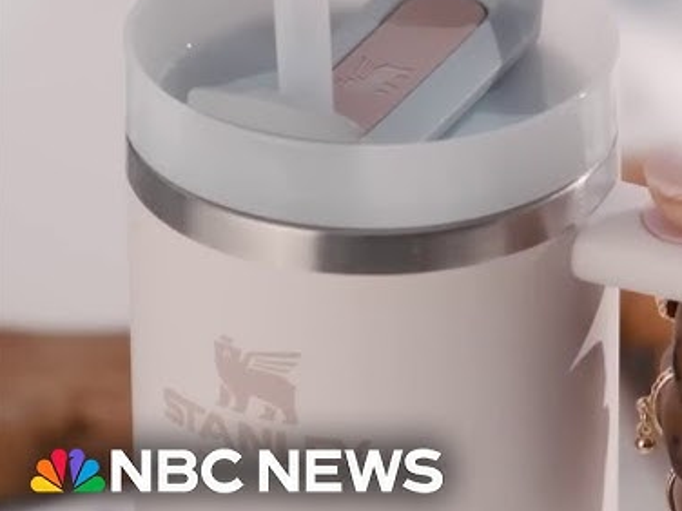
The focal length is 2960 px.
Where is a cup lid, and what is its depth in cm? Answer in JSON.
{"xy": [358, 173], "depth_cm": 56.2}
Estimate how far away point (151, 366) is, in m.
0.598
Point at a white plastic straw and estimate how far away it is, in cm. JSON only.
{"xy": [302, 13], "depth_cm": 58.1}
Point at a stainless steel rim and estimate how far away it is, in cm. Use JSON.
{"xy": [369, 243], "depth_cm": 56.3}
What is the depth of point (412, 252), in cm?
56.5
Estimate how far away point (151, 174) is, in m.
0.580
